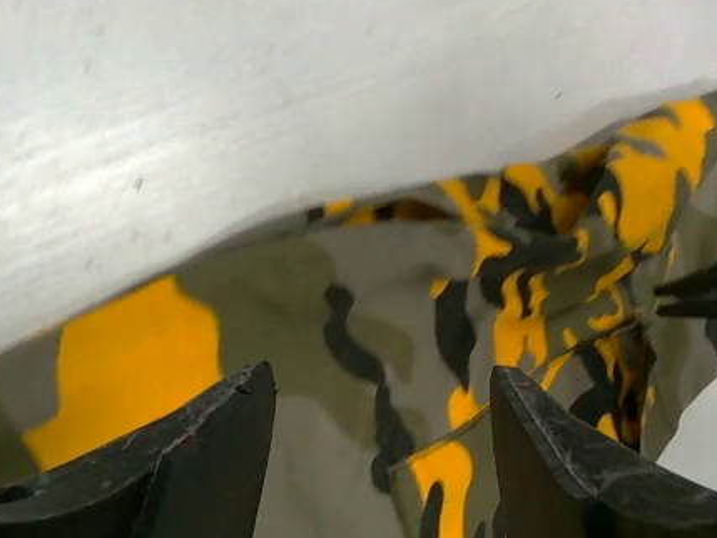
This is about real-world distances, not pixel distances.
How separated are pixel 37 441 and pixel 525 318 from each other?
9.12 inches

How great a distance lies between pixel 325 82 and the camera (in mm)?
295

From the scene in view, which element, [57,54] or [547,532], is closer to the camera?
[547,532]

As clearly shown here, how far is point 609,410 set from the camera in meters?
0.364

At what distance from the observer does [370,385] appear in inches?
11.15

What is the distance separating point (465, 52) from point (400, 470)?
0.216 metres

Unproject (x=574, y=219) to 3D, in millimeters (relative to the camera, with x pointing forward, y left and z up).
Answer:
(335, -112, 25)

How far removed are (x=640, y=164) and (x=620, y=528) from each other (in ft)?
1.067

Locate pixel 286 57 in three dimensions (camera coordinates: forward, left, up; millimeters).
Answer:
(284, 30, 89)

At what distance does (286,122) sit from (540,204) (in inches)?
5.61

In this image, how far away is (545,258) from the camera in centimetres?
30.8

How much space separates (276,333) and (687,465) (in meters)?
0.366

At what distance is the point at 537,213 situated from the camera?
339 mm

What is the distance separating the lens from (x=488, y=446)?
1.036 feet

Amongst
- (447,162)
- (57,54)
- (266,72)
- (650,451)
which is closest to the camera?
(57,54)

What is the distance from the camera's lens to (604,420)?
362mm

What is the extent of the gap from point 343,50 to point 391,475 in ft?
0.627

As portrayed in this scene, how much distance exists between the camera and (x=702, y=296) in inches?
12.12

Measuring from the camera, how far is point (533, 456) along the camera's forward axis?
0.314 feet

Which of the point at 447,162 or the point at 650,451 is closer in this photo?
the point at 447,162

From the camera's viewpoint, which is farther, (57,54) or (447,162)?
(447,162)

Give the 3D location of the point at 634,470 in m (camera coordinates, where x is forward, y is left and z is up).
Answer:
(0.082, -0.036, -0.026)

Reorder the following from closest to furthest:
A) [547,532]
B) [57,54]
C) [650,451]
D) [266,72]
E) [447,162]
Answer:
1. [547,532]
2. [57,54]
3. [266,72]
4. [447,162]
5. [650,451]
